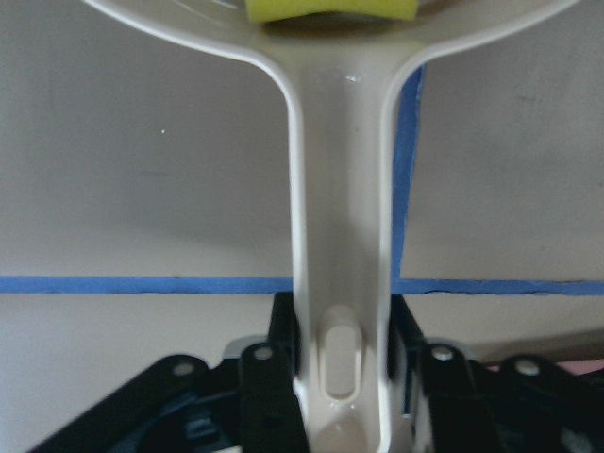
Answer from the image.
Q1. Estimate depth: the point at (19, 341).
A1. 22.4 cm.

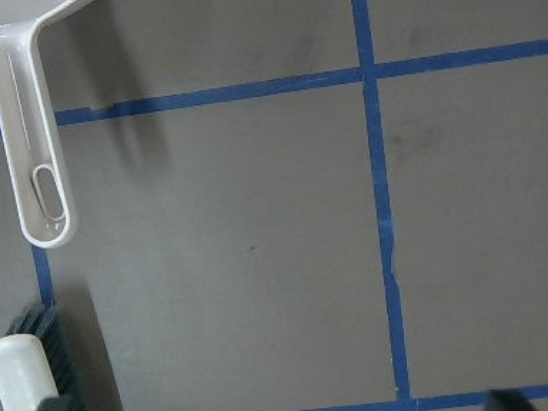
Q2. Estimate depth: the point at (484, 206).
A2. 45.6 cm.

